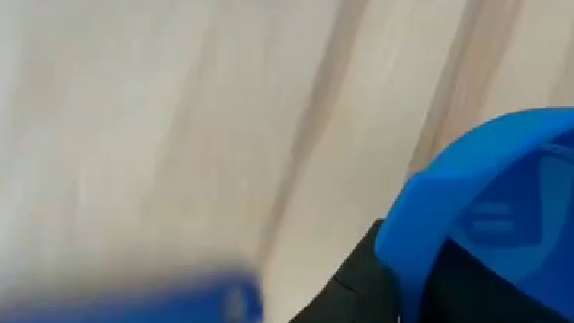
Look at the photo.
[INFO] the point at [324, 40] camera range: 19.0 cm
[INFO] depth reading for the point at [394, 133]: 18.8 cm
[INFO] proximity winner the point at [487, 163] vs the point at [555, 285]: The point at [487, 163]
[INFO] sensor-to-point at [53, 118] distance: 20.2 cm
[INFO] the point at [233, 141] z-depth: 19.5 cm
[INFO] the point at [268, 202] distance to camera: 19.4 cm
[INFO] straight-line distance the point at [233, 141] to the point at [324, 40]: 5.5 cm
